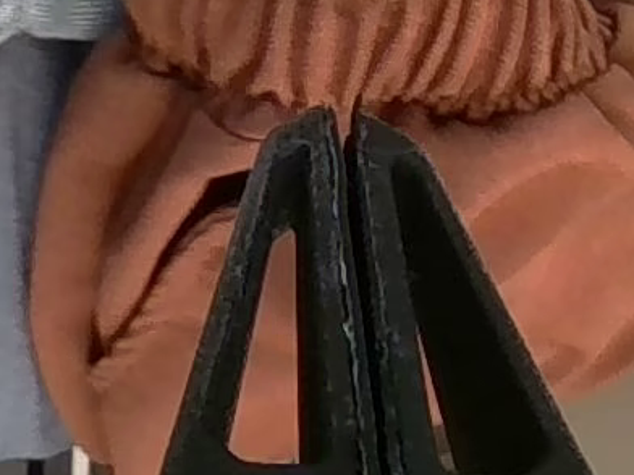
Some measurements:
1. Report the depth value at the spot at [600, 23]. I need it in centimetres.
19.9
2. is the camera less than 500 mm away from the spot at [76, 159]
Yes
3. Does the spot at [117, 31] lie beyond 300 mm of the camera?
No
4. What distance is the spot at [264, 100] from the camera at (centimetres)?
17.0
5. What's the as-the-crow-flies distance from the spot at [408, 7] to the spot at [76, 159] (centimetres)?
7.0
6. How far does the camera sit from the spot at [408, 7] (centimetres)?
16.2
